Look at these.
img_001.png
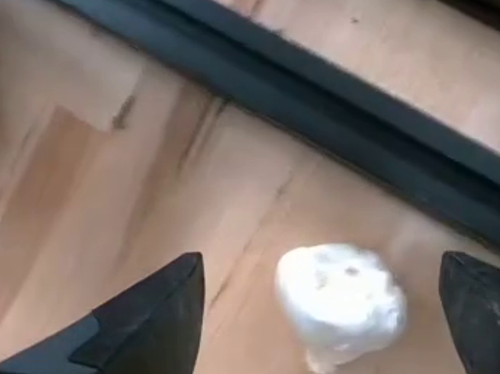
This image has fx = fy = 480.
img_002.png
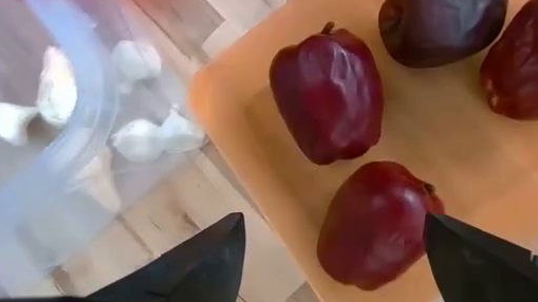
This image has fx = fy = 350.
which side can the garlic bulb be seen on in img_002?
left
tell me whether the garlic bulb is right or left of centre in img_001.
right
